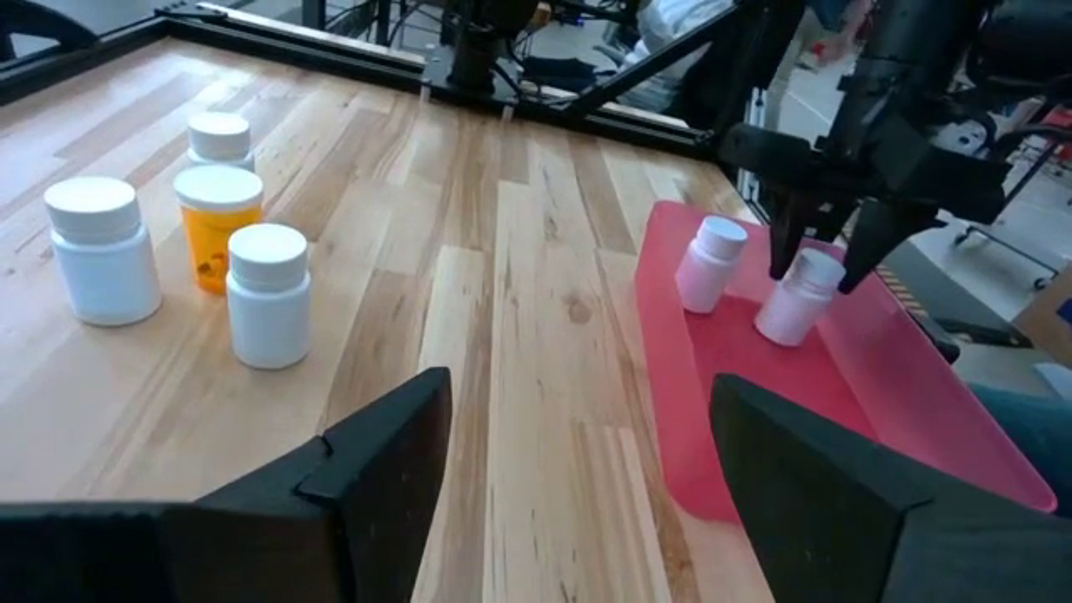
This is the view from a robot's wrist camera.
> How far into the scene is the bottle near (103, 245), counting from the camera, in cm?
That's 26.6 centimetres.
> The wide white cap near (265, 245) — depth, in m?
The wide white cap near (265, 245) sits about 0.268 metres away.
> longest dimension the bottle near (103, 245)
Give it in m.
I'd guess 0.078 metres.
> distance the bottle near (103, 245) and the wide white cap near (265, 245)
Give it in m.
roughly 0.080 metres
